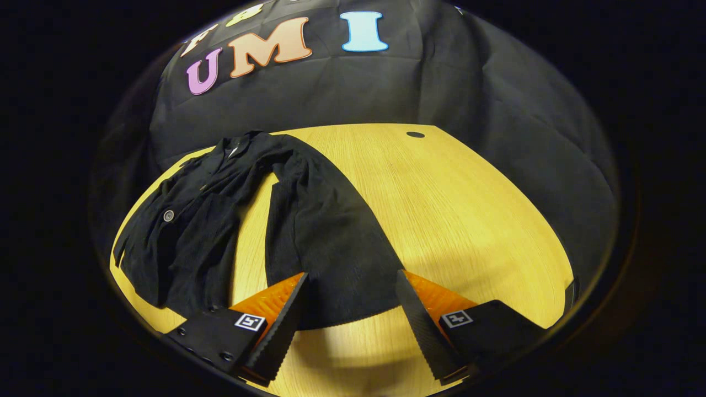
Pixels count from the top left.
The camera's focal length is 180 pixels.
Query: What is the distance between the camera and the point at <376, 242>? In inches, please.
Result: 6.8 in
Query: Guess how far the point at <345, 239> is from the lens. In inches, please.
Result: 7.0 in
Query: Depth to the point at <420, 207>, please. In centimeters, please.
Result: 21.2 cm
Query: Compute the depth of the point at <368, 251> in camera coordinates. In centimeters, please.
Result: 16.6 cm
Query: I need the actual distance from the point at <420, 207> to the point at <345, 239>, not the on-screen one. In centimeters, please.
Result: 10.5 cm
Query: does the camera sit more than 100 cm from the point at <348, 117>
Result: no
